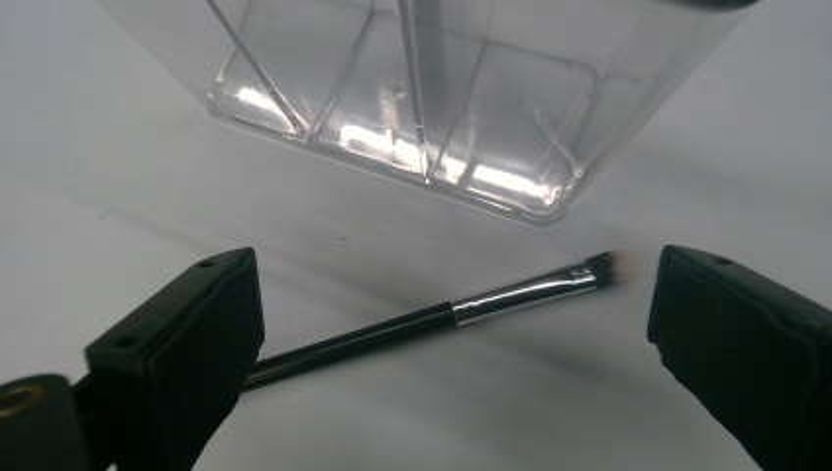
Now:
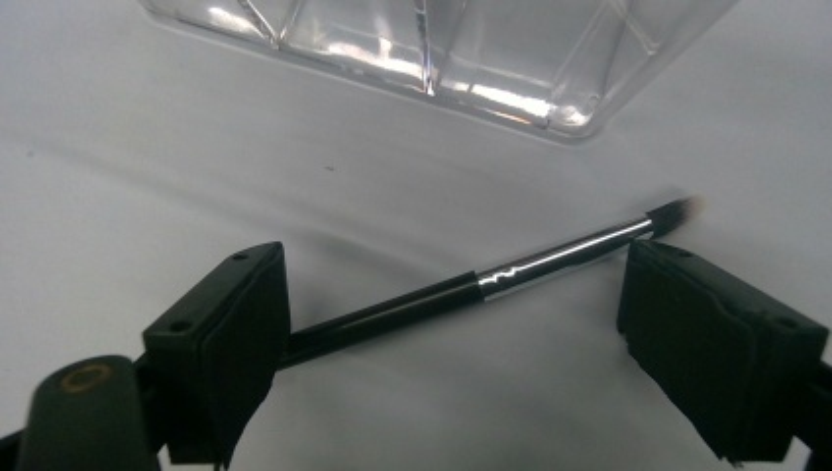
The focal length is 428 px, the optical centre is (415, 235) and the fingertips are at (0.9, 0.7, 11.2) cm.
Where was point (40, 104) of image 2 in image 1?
[114, 178]
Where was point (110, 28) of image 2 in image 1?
[178, 122]
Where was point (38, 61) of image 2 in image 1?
[118, 145]
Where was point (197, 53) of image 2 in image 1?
[244, 144]
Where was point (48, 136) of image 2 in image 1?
[116, 203]
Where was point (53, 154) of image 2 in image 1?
[119, 217]
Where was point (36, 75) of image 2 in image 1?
[114, 155]
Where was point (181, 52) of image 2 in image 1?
[232, 143]
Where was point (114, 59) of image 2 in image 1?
[178, 146]
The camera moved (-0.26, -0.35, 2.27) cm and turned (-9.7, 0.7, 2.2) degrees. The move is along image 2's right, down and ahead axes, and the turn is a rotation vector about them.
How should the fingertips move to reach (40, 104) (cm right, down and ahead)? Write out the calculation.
In image 1: (114, 178)
Lens distortion: small
Without the rotation = (114, 178) rotated by (9.7, -0.7, -2.2) degrees = (92, 113)
Disparity in x = 92 − 40 = 52 px
Pixels from centre = 92 − 415 = -323 px
Depth = (focal length × move right − pixels from centre × move ahead) ÷ disparity = (428 × (-0.26) − (-323) × 2.27) ÷ 52 = (-111.28 − (-733.21)) ÷ 52 = 621.93 ÷ 52 = 12.0 cm
Right of the camera = (x − centre x) × depth ÷ focal length = (40 − 415) × 12.0 ÷ 428 = -10.5 cm
Down from the camera = (y − centre y) × depth ÷ focal length = (104 − 235) × 12.0 ÷ 428 = -3.7 cm
Offset = (right, down, depth) − fingertips = (-10.5, -3.7, 12.0) − (0.9, 0.7, 11.2) = (-11.4, -4.4, 0.8) cm
Between the fingers? no
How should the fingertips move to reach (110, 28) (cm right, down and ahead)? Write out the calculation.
In image 1: (178, 122)
Lens distortion: small
Without the rotation = (178, 122) rotated by (9.7, -0.7, -2.2) degrees = (151, 49)
Disparity in x = 151 − 110 = 41 px
Pixels from centre = 151 − 415 = -264 px
Depth = (focal length × move right − pixels from centre × move ahead) ÷ disparity = (428 × (-0.26) − (-264) × 2.27) ÷ 41 = (-111.28 − (-599.28)) ÷ 41 = 488 ÷ 41 = 11.9 cm
Right of the camera = (x − centre x) × depth ÷ focal length = (110 − 415) × 11.9 ÷ 428 = -8.5 cm
Down from the camera = (y − centre y) × depth ÷ focal length = (28 − 235) × 11.9 ÷ 428 = -5.8 cm
Offset = (right, down, depth) − fingertips = (-8.5, -5.8, 11.9) − (0.9, 0.7, 11.2) = (-9.4, -6.5, 0.7) cm
Between the fingers? no
